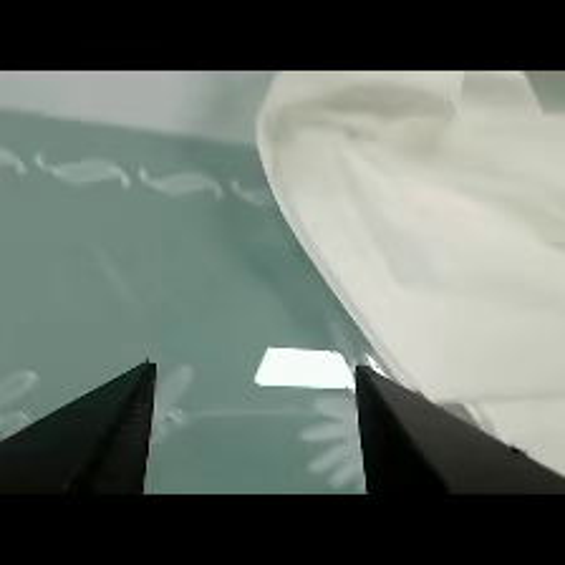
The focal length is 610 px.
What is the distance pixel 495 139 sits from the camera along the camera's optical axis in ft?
0.848

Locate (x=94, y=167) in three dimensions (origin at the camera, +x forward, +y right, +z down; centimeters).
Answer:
(21.8, -6.1, -4.5)

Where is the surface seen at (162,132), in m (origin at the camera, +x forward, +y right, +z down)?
(0.219, -0.036, -0.058)

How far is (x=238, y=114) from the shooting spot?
224mm

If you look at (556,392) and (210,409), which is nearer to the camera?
(210,409)

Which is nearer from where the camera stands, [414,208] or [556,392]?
[414,208]

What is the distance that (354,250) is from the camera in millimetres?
266

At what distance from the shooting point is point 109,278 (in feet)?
0.778

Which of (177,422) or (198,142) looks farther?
(177,422)

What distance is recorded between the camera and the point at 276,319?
0.272m

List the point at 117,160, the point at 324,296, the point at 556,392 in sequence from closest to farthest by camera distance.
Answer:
the point at 117,160, the point at 324,296, the point at 556,392

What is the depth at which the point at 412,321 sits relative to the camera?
29.9 centimetres

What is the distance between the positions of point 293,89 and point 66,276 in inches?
4.39

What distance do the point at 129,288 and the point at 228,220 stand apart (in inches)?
1.88

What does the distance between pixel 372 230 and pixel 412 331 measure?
6.7 cm

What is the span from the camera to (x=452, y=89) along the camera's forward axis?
0.240 meters

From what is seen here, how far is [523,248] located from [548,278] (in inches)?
1.21

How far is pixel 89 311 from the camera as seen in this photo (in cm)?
24.1

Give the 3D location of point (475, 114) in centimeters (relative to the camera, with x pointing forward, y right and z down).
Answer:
(24.9, 8.8, -7.3)

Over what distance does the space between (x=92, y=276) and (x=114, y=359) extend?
1.65 inches

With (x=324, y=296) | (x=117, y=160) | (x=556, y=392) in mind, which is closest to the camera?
(x=117, y=160)

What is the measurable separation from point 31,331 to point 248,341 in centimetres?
9.2

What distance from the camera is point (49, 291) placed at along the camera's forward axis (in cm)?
23.6
